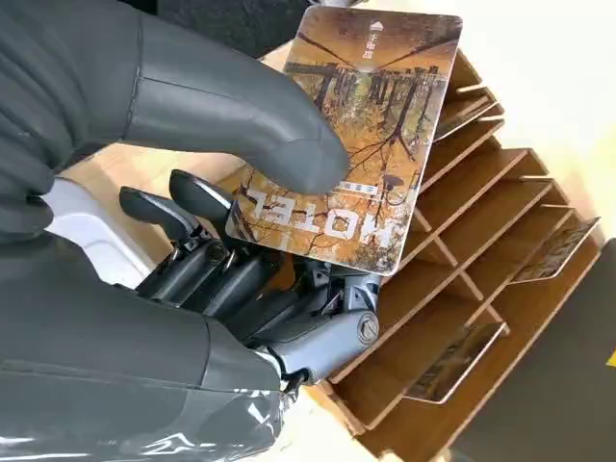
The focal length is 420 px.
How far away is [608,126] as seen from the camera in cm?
49.5

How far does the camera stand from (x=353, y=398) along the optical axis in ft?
0.740

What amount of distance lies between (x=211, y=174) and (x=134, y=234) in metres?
0.056

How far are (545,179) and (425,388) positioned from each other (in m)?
0.169

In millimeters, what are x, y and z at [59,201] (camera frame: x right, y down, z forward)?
(-121, -14, 212)

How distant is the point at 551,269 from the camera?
8.69 inches

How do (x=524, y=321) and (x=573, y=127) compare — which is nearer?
(x=524, y=321)

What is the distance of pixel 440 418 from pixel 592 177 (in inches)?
16.97

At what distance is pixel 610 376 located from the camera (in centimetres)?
34.3

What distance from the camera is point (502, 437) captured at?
0.364 m

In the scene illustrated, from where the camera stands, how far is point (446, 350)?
225 mm

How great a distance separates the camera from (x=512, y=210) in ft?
0.864

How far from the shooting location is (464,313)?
0.781 ft

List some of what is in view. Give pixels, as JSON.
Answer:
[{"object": "card", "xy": [354, 136]}]

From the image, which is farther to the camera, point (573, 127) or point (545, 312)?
point (573, 127)

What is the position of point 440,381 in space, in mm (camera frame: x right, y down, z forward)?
(65, 74, 199)

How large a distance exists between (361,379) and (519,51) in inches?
13.24
